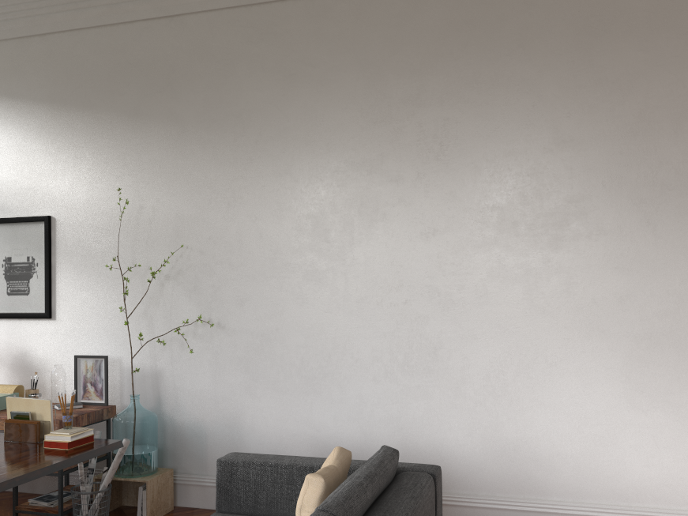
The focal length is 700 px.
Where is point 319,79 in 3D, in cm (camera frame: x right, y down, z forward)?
(-17, -125, 496)

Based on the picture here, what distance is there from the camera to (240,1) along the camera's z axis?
5135 mm

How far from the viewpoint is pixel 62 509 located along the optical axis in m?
4.56

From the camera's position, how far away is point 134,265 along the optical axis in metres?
5.31

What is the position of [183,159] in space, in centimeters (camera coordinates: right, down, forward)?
(-120, -73, 523)

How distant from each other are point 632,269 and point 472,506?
1811 mm

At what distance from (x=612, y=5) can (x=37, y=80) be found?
4291 mm

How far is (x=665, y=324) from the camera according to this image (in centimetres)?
427

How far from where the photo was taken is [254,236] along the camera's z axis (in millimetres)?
5047

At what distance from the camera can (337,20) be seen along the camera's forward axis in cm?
494

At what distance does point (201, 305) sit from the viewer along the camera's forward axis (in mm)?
5143

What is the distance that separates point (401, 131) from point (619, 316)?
72.5 inches

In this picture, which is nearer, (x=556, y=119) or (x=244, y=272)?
(x=556, y=119)

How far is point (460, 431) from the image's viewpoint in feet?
15.0

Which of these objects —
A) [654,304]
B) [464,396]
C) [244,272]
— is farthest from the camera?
[244,272]

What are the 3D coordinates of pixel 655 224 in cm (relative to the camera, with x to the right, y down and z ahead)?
(190, -20, 432)

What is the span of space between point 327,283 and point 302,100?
1.30 metres

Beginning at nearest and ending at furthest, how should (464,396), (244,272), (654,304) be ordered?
(654,304), (464,396), (244,272)

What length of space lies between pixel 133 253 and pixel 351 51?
7.22ft

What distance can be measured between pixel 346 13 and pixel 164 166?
1.73 meters

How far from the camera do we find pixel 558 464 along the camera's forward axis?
440 cm

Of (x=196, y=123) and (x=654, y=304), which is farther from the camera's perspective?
(x=196, y=123)

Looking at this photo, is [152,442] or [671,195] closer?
[671,195]
